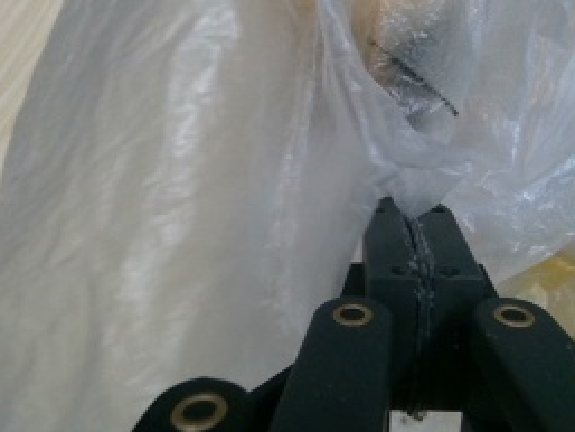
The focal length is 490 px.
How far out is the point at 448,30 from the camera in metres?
0.15

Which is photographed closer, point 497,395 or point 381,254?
point 497,395

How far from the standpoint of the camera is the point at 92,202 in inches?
9.21

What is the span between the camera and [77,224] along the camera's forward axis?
9.27 inches

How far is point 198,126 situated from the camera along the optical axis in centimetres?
21.8

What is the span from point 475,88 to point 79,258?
0.593 ft

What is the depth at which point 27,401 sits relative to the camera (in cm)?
22.3

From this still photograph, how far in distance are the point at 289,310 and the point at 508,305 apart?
0.406 ft

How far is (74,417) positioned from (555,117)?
8.60 inches

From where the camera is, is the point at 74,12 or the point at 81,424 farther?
the point at 74,12

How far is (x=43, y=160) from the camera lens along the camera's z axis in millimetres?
265

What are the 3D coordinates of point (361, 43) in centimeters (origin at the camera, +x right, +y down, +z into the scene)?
(2.5, -5.9, 16.3)

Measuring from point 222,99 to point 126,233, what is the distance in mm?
71

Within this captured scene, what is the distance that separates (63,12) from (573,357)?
33.0cm

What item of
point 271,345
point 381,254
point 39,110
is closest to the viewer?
point 381,254

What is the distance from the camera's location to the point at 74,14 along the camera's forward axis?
300 mm

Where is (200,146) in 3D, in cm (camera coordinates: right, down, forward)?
(-3.6, -3.0, 21.6)

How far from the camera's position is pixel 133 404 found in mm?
202

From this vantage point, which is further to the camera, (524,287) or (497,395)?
(524,287)

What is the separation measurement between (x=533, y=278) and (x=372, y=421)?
0.465ft

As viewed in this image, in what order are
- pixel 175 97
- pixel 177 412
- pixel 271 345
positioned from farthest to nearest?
pixel 175 97, pixel 271 345, pixel 177 412

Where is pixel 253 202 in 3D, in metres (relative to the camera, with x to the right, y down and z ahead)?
(-0.013, -0.006, 0.205)

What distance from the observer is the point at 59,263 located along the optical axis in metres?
0.23
